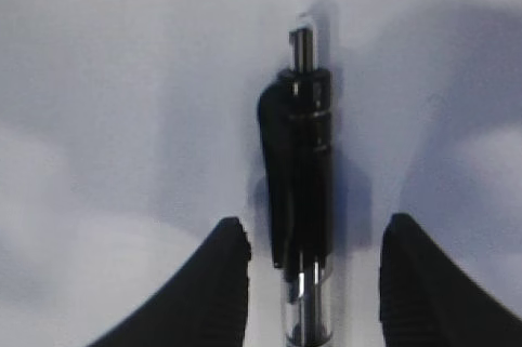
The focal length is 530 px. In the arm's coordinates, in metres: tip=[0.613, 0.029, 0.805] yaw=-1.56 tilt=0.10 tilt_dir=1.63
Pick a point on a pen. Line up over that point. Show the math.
Pen: at (305, 162)
Going straight down, the gripper lands at: (310, 231)
Offset right in the picture ≈ -0.001 m
Offset up in the picture ≈ 0.019 m
Picture right, in the arm's axes = (cos(yaw), sin(yaw)) = (cos(-1.56), sin(-1.56)) = (0.011, -1.000)
Picture up, in the arm's axes = (-sin(yaw), cos(yaw)) = (1.000, 0.011)
Move = offset right × picture right + offset up × picture up = -0.001 × (0.011, -1.000) + 0.019 × (1.000, 0.011) = (0.019, 0.001) m
Target = tip + move = (0.613, 0.029) + (0.019, 0.001) = (0.632, 0.030) m
Length of the move = √(0.019² + 0.001²) = 0.019 m
Already lined up (within 0.02 m)? 0.019 < 0.02, so yes
